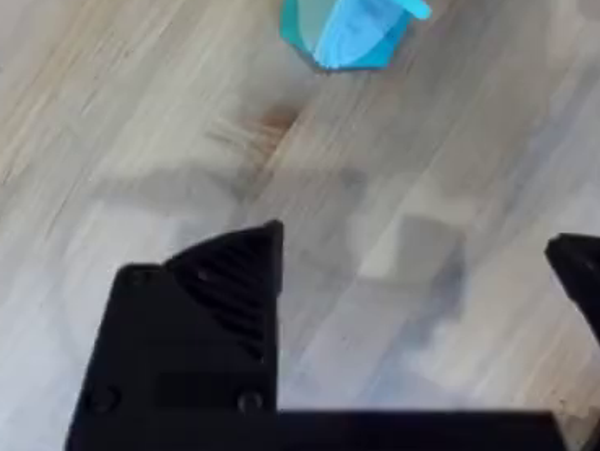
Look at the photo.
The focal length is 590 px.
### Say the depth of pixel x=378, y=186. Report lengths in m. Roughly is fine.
0.40

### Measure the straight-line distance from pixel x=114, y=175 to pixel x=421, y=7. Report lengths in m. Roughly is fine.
0.22

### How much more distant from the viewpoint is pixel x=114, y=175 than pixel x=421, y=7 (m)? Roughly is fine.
0.07

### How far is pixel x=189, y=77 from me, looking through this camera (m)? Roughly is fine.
0.39

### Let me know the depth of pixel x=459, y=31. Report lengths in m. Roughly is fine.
0.41

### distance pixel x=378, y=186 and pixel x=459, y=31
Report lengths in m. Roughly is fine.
0.12

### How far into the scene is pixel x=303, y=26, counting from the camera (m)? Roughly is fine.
0.37

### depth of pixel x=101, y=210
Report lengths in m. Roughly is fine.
0.38

